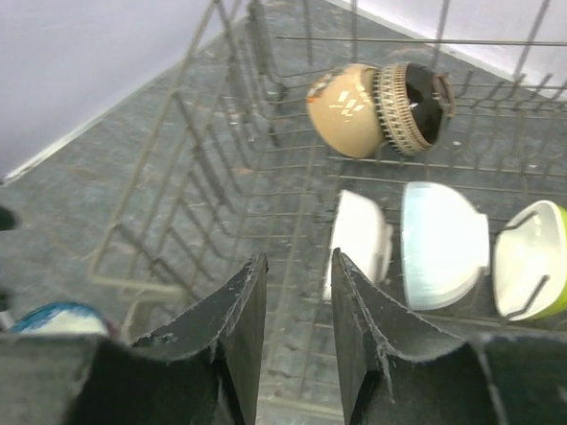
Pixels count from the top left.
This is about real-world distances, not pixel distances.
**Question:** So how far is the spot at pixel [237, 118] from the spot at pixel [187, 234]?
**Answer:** 0.204 m

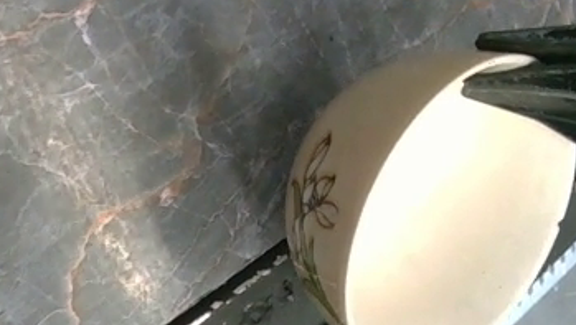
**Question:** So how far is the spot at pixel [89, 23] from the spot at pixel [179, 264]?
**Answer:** 0.088 m

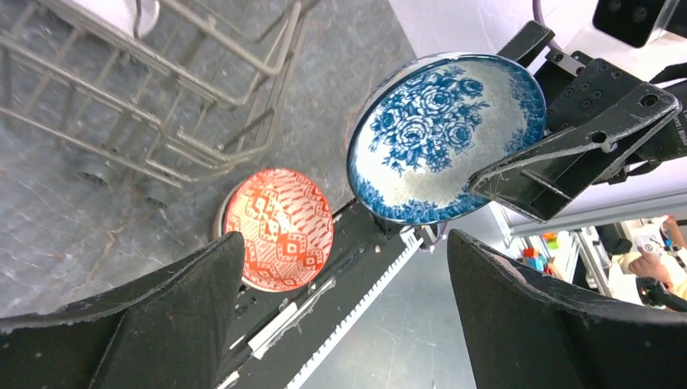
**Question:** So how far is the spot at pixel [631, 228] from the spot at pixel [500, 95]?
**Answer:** 1.745 m

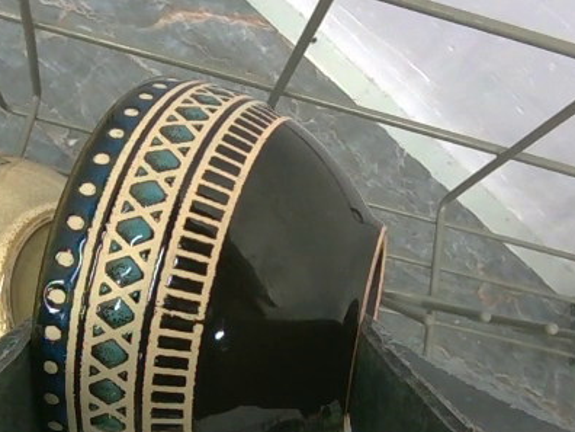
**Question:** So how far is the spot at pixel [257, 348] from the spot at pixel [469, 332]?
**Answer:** 0.279 m

